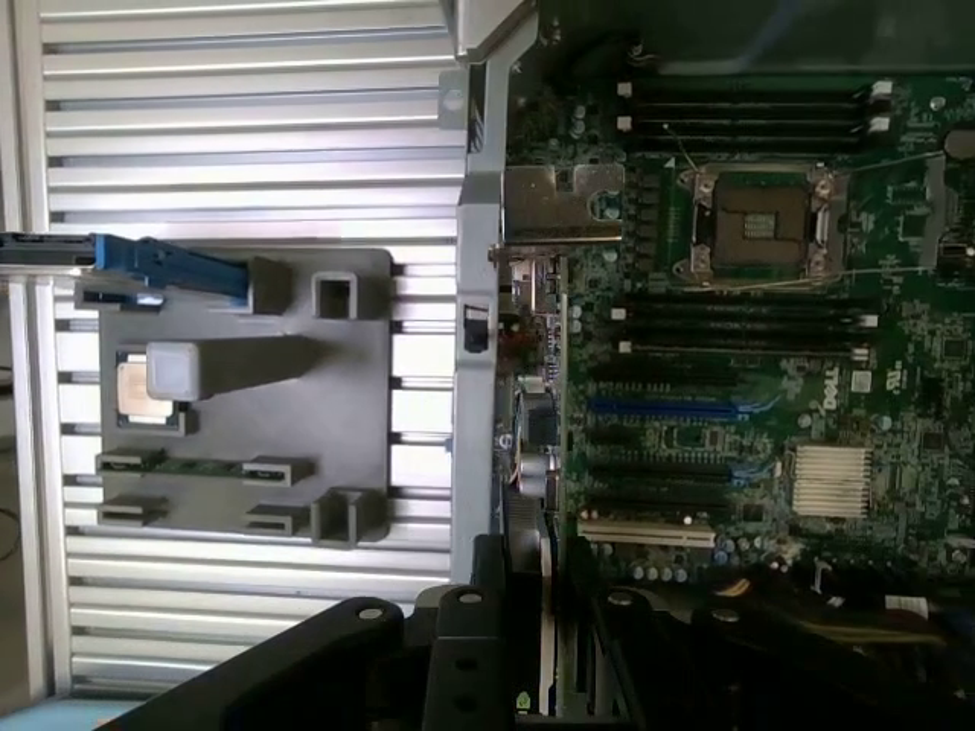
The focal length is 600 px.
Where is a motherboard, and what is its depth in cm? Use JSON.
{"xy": [747, 244], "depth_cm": 36.9}
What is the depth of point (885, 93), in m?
0.34
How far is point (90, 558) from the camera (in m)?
0.46
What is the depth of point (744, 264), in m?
0.37
